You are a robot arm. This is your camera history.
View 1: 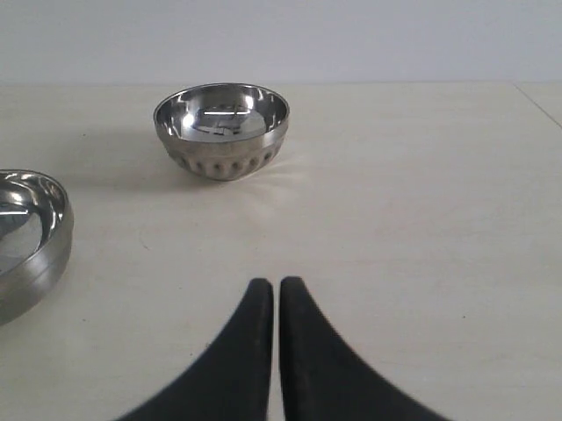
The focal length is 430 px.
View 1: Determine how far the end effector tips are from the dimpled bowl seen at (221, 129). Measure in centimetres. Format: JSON {"answer_cm": 36.5}
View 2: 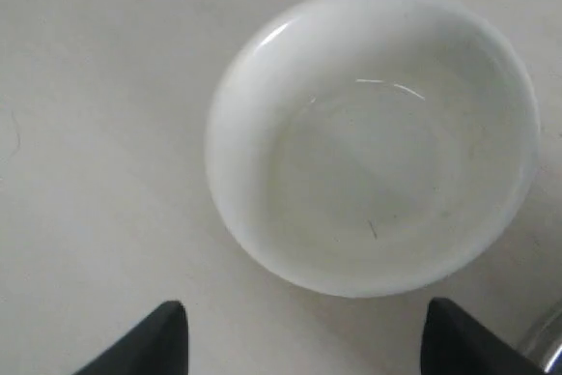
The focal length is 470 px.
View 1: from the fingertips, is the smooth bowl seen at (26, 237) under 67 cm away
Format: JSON {"answer": true}
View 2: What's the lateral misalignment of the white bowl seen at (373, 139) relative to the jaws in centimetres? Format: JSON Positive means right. {"right_cm": 3.5}
